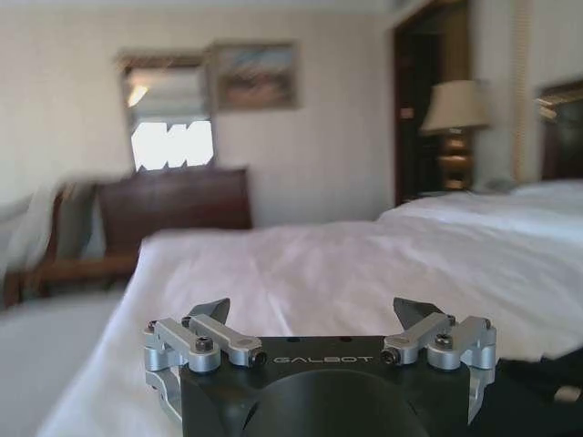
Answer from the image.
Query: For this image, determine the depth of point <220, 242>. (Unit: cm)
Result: 118.5 cm
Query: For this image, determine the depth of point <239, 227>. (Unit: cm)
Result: 297.5 cm
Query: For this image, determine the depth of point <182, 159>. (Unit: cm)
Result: 317.8 cm
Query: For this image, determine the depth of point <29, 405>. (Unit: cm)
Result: 69.6 cm
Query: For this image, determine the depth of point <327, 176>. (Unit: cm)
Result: 355.2 cm
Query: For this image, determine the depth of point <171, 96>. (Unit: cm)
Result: 307.2 cm
